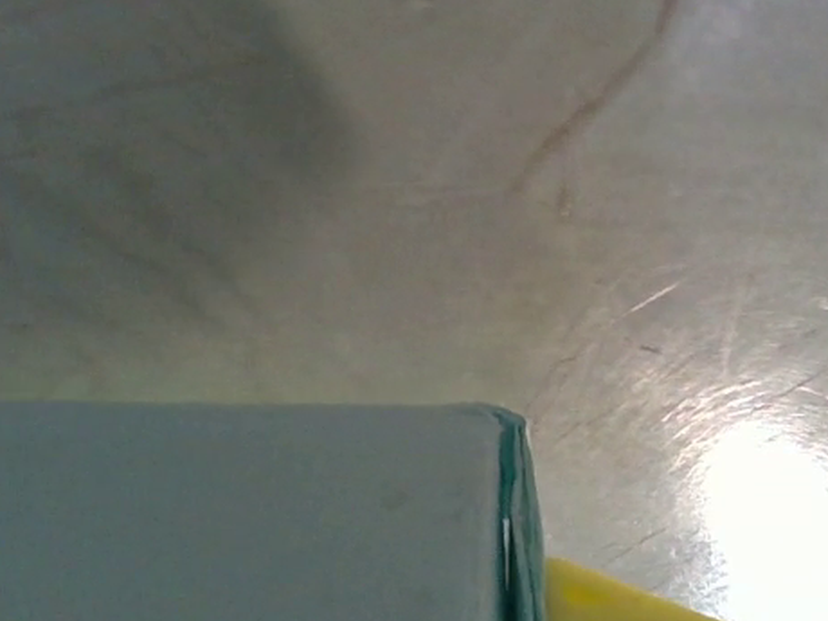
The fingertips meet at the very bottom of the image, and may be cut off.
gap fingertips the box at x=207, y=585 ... 4.3 centimeters
